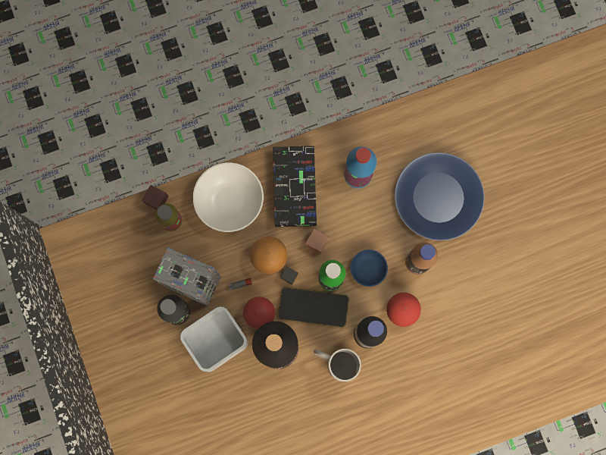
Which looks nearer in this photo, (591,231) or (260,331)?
(260,331)

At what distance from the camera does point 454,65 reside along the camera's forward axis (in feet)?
10.079

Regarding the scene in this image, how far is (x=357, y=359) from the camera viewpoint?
194.0 centimetres

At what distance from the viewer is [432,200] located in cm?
206.3

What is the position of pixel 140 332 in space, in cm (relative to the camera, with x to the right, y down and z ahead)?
(-35.0, 22.6, 201.9)

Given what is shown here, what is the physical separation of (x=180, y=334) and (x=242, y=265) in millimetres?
199

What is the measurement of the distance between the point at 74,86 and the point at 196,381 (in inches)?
55.73

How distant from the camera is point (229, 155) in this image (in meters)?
3.022

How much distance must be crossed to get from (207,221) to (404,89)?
4.086 feet

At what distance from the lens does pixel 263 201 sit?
2.066m

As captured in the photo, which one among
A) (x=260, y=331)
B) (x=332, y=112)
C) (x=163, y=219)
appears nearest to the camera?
(x=260, y=331)

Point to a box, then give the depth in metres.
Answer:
(187, 276), 1.871 metres

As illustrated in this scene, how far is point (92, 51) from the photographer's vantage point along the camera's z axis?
307.8 cm

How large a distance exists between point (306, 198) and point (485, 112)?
1.484 feet

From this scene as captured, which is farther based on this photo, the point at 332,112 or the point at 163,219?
the point at 332,112

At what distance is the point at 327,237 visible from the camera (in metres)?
2.014

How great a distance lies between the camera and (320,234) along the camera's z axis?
201.5cm

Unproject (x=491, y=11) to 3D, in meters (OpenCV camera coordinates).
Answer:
(0.625, -0.713, 3.102)
